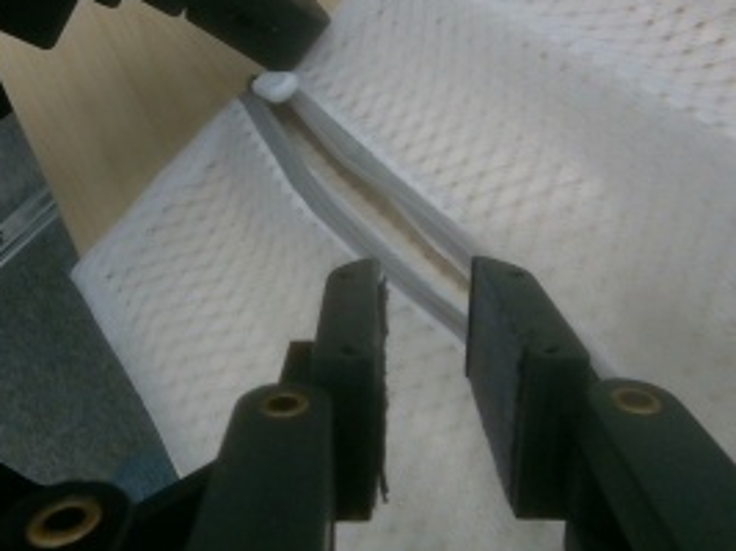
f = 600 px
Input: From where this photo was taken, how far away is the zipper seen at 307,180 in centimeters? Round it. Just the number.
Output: 18
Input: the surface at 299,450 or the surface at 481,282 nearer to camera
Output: surface at 299,450
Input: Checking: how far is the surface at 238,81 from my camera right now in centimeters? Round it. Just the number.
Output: 21
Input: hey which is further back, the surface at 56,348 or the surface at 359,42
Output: surface at 56,348
